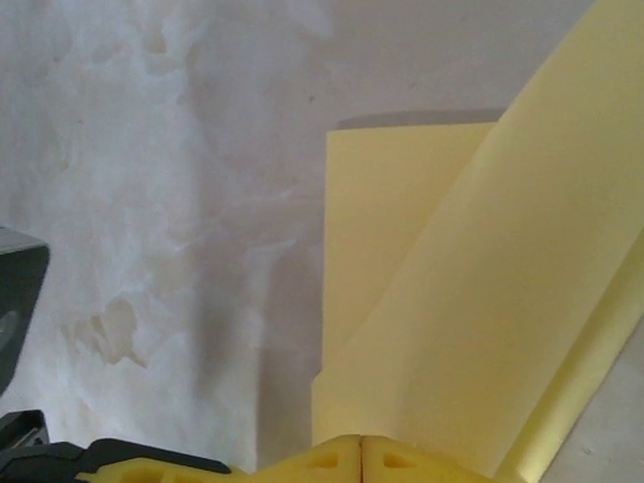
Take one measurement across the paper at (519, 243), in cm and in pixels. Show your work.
Real size ~ 7.1 cm
Endpoints: (342, 133), (638, 318)
Size in the image = sqrt((638 - 342)**2 + (318 - 133)**2) = 349 px
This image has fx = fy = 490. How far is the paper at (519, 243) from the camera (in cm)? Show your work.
Distance from the camera = focal length * real size / size in the image = 490 * 7.1 / 349 = 10.0 cm
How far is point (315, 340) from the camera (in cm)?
12.5
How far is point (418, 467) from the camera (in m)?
0.077
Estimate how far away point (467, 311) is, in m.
0.097
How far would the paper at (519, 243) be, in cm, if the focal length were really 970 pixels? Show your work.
Distance from the camera = focal length * real size / size in the image = 970 * 7.1 / 349 = 19.7 cm
